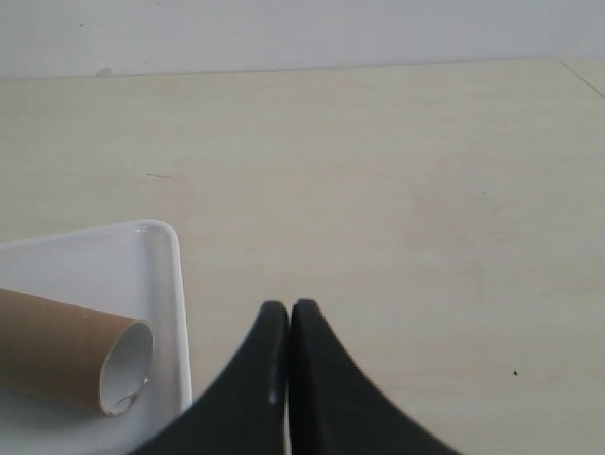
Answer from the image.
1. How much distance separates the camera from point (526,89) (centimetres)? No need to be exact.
59 centimetres
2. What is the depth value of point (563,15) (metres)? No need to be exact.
0.62 metres
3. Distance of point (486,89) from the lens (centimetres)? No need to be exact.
59 centimetres
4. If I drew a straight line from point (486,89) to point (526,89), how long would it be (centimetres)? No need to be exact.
4 centimetres
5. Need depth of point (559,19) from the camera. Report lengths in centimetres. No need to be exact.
62 centimetres
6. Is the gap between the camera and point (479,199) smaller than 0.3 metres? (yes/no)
No
